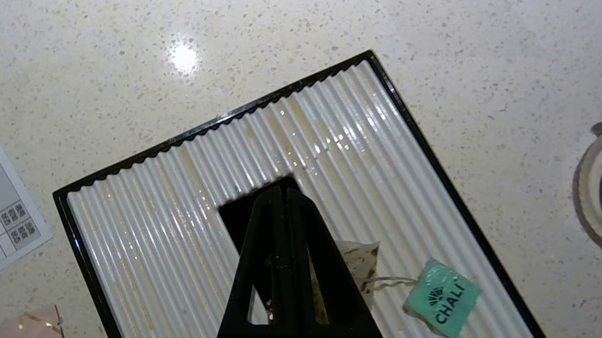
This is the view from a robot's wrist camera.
width of the teal tag at pixel column 443, row 298 in scene (centimeters): 2.0
